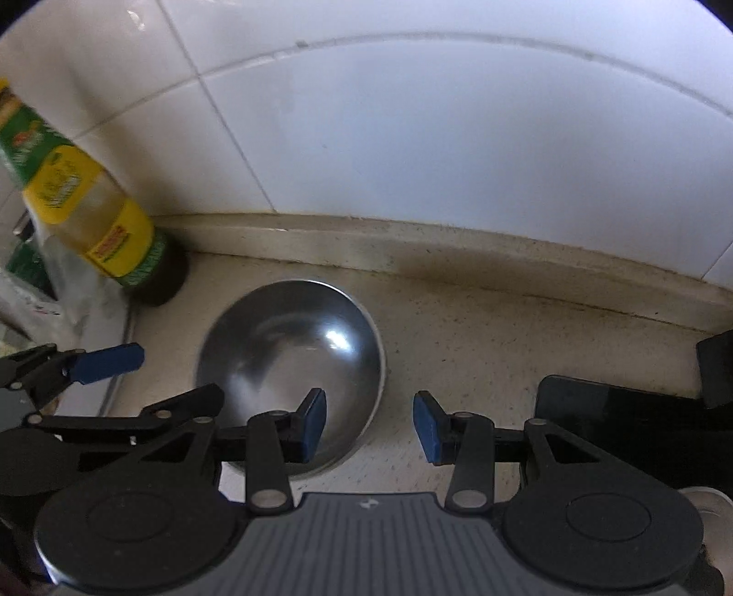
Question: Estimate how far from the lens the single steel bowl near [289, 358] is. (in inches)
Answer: 6.6 in

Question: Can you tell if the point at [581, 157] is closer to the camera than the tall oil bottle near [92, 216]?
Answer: Yes

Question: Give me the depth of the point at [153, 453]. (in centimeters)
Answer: 6.5 cm

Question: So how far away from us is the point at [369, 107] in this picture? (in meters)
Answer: 0.145 m

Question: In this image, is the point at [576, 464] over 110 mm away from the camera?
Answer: No

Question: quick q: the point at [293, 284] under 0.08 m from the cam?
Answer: No

